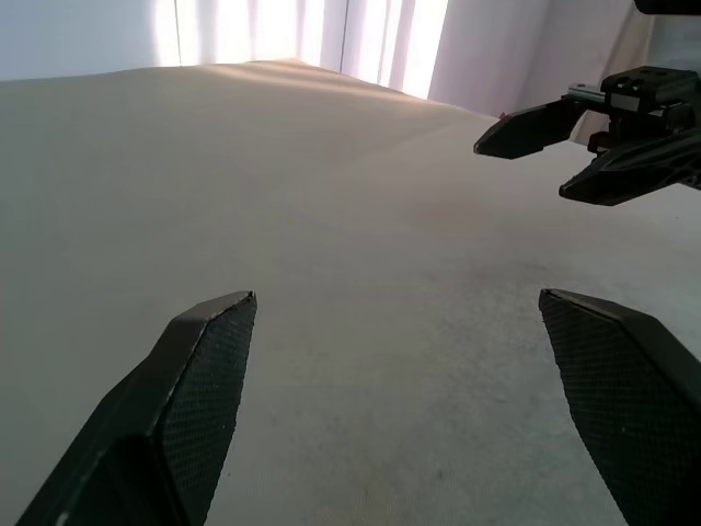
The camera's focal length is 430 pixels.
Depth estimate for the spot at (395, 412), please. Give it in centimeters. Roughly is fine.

17 cm

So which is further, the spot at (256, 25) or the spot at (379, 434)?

the spot at (256, 25)

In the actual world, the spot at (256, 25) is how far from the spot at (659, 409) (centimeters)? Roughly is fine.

84 cm

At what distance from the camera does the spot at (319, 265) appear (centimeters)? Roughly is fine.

25 cm

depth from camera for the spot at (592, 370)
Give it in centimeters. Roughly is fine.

8 cm

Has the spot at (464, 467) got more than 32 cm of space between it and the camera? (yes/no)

no

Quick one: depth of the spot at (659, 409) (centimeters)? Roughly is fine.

6 cm

